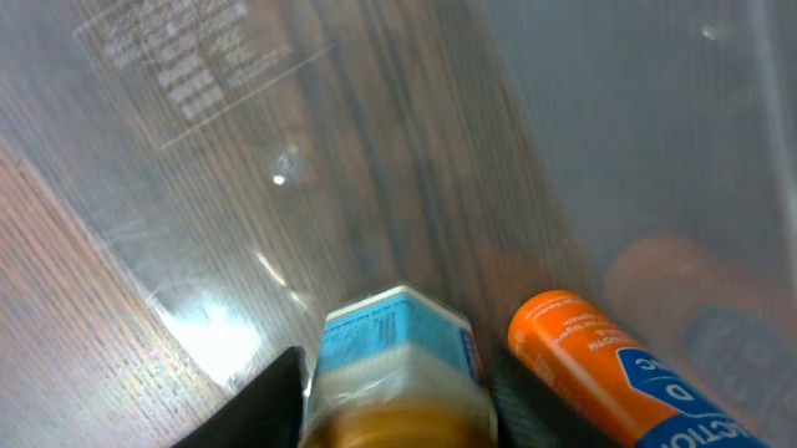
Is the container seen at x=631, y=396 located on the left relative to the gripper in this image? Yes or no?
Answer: no
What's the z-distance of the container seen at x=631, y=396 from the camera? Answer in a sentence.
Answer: From the viewpoint of this photo, the container seen at x=631, y=396 is 3.4 inches away.
